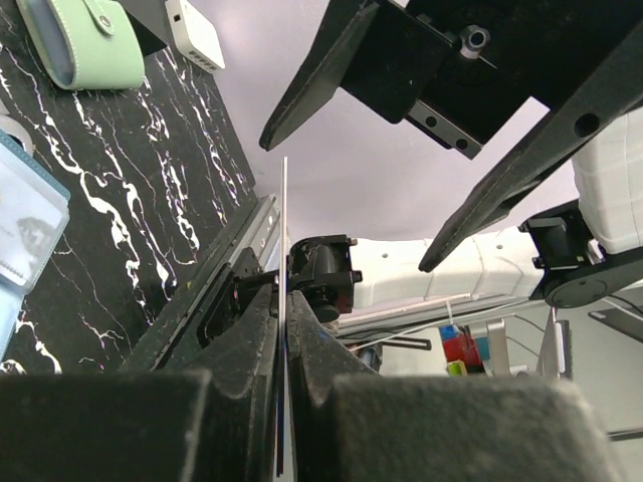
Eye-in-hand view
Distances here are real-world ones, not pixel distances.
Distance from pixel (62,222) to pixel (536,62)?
0.272 m
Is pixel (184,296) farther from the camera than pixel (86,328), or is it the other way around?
pixel (184,296)
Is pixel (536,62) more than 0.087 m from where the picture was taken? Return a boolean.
true
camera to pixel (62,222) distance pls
0.261 m
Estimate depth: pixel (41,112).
0.296 m
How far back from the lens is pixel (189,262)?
0.442 m
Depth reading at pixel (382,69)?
0.221 m
